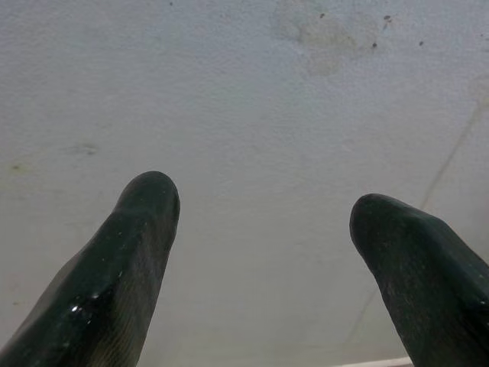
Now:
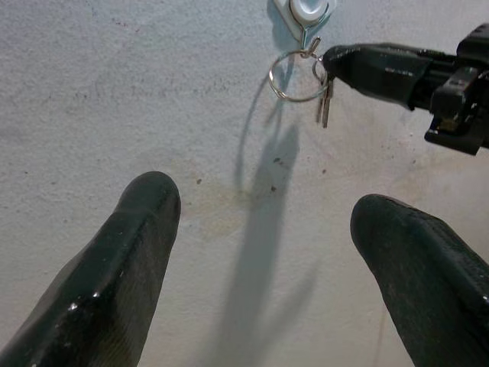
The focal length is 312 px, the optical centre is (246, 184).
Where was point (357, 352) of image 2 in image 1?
hidden
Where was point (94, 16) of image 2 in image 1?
out of view
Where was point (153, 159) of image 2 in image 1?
out of view
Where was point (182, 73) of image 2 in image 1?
out of view
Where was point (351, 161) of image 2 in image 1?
[448, 42]
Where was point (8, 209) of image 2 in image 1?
out of view
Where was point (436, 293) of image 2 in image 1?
on the gripper
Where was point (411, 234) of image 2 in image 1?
on the gripper
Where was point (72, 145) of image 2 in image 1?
out of view
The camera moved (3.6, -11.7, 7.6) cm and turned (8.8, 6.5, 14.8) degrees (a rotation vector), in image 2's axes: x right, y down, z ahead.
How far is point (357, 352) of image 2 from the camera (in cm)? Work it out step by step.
Match in image 1: hidden, so can't triangulate
Depth by eye ≈ 41.3 cm
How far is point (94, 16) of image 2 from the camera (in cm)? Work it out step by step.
Match in image 1: out of view, so can't triangulate
Depth by eye ≈ 17.4 cm
